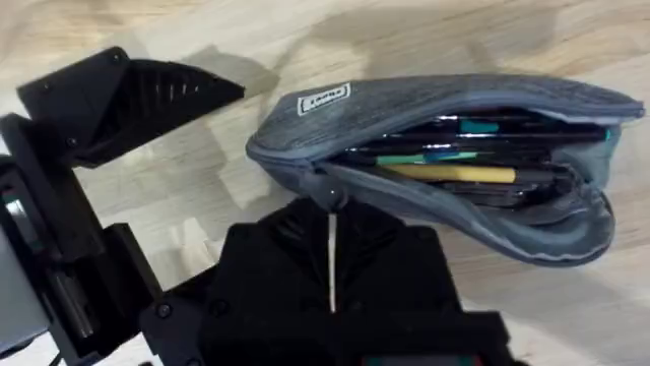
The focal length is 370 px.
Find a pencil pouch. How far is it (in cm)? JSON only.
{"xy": [554, 234], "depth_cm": 21.9}
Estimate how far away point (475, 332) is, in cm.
8.9
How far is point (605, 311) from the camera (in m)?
0.291
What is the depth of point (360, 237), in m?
0.135
